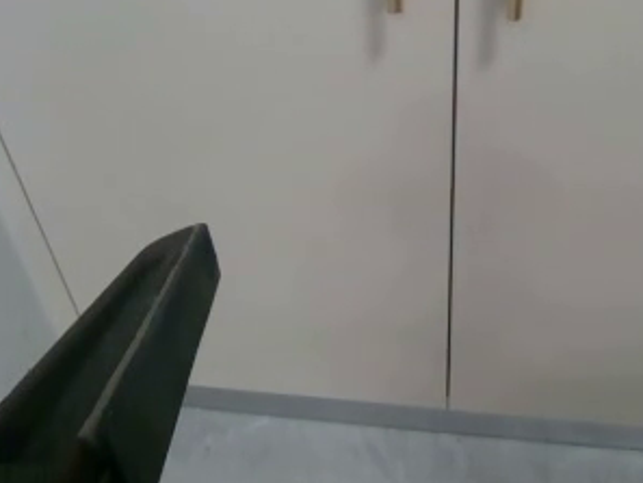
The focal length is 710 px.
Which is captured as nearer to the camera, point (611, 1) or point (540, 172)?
point (611, 1)

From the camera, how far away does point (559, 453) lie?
82.5cm

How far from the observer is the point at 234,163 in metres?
0.612

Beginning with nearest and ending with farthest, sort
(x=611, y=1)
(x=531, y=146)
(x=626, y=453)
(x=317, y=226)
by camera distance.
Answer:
(x=611, y=1) < (x=531, y=146) < (x=317, y=226) < (x=626, y=453)

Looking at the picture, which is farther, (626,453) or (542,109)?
(626,453)

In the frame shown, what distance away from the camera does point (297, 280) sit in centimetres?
68.5

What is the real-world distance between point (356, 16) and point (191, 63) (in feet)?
0.452

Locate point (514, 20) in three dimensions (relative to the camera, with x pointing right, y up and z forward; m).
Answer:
(0.128, 0.146, 0.458)

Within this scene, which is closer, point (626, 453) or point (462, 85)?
point (462, 85)

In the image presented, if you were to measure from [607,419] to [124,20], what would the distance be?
59.9cm

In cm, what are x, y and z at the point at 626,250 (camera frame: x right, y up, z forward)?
(26.2, -0.7, 57.3)

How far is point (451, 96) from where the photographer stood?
0.524 m

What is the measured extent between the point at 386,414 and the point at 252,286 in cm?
28.6

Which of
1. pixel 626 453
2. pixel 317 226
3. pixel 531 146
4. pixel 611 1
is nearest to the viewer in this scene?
pixel 611 1

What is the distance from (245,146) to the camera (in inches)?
23.55

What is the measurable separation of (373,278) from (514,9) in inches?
11.45

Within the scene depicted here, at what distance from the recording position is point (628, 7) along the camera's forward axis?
17.66 inches

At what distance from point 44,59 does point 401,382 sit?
45.1 cm

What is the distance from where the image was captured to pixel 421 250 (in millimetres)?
627

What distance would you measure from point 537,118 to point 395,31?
124 millimetres

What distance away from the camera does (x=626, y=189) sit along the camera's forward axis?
0.536 meters

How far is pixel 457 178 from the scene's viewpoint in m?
0.568

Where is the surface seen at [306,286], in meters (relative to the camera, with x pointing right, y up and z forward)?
(-0.013, -0.045, 0.689)
